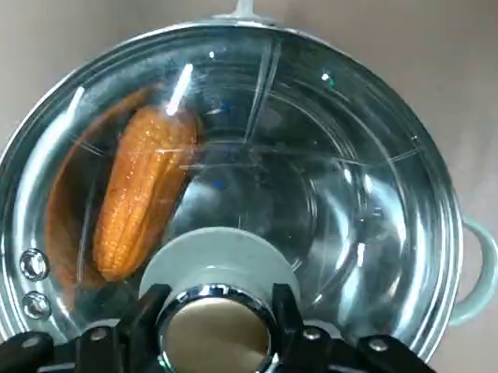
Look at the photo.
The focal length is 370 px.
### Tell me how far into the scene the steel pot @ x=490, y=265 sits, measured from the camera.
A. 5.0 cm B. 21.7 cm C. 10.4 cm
B

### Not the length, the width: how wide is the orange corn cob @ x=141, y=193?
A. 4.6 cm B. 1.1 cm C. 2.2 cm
A

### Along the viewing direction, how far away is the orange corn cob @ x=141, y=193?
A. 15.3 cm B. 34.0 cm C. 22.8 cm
C

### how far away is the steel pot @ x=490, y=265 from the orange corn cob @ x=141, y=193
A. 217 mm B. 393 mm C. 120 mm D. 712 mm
A

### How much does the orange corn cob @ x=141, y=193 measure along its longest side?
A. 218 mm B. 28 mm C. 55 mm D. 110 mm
D

